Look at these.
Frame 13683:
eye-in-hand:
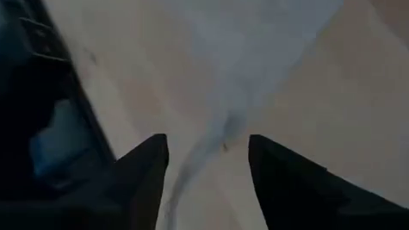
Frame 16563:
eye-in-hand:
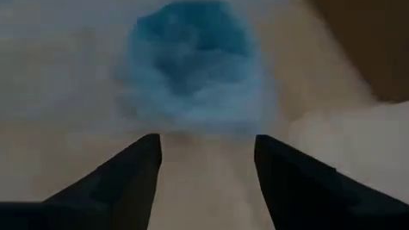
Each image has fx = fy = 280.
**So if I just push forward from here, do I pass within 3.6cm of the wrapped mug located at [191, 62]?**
yes

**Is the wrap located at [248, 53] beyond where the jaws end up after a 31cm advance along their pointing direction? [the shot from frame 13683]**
no

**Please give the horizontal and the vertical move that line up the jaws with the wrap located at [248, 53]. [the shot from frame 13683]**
4.5cm right; 1.0cm up

